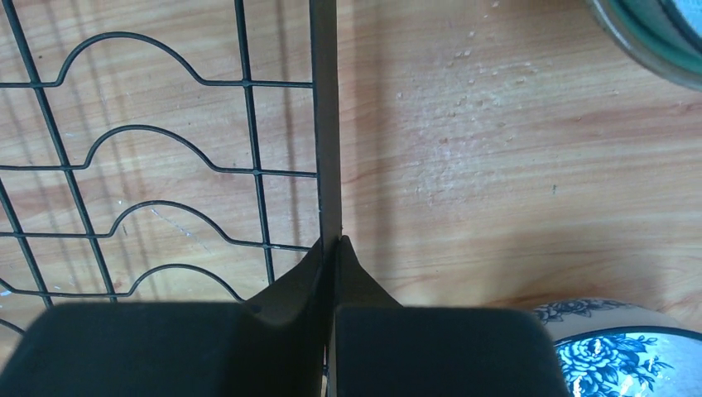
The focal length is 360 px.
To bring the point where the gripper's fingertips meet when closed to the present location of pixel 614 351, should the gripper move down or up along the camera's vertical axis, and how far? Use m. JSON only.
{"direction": "down", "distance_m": 0.060}

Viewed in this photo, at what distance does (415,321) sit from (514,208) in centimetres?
15.8

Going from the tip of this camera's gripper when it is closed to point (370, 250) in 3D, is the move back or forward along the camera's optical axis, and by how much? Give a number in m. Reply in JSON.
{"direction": "forward", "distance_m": 0.039}

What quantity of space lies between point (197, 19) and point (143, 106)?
0.050 metres

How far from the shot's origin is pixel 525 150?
161mm

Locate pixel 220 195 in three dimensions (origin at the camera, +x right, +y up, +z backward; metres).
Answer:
(-0.066, 0.000, -0.184)

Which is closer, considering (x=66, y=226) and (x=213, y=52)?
(x=213, y=52)

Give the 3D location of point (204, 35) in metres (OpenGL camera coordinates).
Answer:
(-0.063, 0.070, -0.155)

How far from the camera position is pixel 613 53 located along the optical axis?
0.469 feet

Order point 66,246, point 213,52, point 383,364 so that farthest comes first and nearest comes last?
point 66,246, point 213,52, point 383,364

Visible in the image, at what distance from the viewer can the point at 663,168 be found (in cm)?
15.8

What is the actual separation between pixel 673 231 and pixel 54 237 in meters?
0.328

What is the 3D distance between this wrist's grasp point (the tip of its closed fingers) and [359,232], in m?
0.037

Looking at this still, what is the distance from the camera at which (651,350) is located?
170 mm

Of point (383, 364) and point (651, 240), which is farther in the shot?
point (651, 240)

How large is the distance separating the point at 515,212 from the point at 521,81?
0.202 ft

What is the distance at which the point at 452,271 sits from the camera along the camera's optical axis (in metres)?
0.188

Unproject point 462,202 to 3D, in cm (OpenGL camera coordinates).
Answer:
(5.6, -0.3, -17.3)

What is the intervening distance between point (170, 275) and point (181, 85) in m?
0.109

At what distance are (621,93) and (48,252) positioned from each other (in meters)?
0.309

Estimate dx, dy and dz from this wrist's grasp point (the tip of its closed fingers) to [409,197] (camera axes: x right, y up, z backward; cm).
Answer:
(3.6, 1.9, -2.6)

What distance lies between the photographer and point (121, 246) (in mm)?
202

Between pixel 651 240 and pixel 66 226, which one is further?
pixel 66 226

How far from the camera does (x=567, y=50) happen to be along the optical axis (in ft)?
0.473

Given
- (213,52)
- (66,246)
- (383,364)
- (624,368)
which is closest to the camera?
(383,364)

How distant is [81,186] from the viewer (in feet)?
0.622

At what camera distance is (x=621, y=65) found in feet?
0.473
